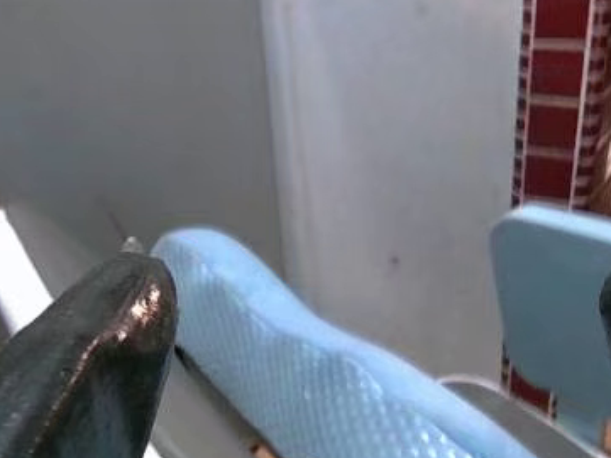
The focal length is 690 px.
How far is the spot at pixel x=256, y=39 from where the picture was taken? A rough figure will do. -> Close to 0.89 m.
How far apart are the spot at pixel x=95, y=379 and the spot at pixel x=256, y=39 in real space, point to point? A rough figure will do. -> About 0.85 m, straight-line.
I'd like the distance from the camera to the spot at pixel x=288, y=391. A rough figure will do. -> The camera is 0.35 m from the spot at pixel x=288, y=391.
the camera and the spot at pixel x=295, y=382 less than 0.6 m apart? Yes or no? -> yes
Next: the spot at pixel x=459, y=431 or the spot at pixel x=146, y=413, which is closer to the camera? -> The spot at pixel x=146, y=413 is closest.
